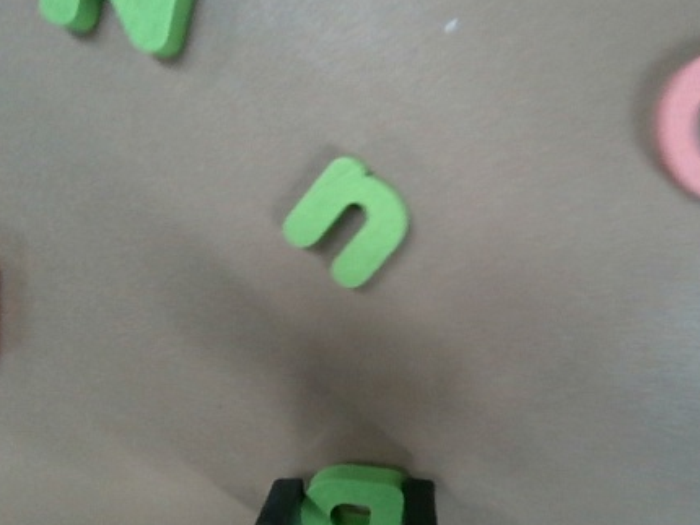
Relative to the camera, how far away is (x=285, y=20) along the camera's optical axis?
0.480 feet

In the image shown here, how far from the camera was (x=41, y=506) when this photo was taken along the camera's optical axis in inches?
6.87

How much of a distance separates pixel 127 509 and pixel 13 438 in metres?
0.036

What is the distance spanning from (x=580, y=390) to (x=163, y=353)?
10.6 centimetres

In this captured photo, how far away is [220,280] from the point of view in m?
0.158

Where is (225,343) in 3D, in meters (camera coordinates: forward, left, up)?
(0.161, 0.031, -0.021)

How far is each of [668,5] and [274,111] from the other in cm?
9.0

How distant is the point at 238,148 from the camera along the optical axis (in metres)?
0.152

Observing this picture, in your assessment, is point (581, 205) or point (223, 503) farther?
point (223, 503)

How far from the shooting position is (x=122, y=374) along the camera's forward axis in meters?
0.165

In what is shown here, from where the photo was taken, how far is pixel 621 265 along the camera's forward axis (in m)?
0.146

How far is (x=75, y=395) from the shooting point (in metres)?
0.168

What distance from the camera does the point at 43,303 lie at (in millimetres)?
165

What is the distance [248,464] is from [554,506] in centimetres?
8.1

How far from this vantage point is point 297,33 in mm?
146

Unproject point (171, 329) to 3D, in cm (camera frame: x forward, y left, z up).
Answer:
(16.2, 4.5, -1.7)

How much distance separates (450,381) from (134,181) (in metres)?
0.091

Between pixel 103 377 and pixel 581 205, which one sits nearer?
pixel 581 205

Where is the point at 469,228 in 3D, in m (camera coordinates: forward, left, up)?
(0.149, -0.028, 0.008)

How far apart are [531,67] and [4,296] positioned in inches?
5.55
